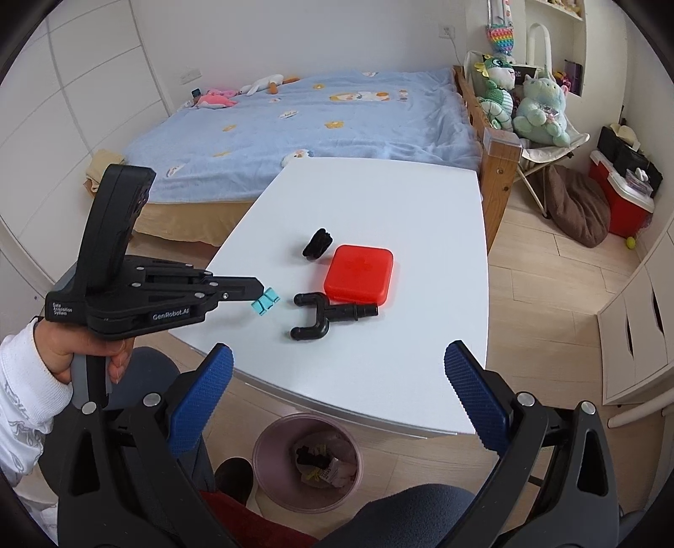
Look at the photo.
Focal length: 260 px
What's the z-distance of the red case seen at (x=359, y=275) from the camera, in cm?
25.1 cm

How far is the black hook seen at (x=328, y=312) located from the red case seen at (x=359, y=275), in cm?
4.7 cm

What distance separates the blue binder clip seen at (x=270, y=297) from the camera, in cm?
23.4 cm

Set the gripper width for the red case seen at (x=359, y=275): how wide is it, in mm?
62 mm

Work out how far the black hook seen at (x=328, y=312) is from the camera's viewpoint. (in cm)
24.0 cm

